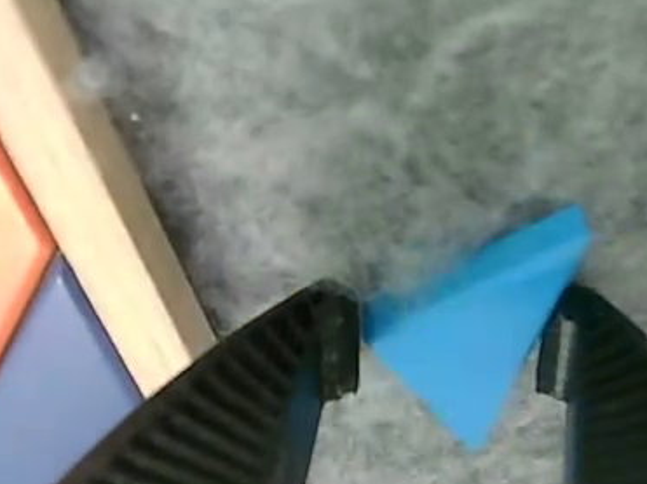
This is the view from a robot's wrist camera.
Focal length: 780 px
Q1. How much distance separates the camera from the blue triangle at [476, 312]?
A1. 0.110 m from the camera.

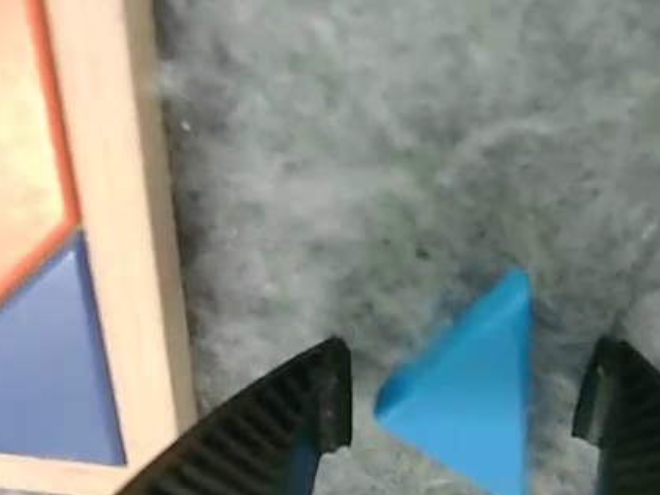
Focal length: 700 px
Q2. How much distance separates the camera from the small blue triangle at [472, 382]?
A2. 0.113 m from the camera.

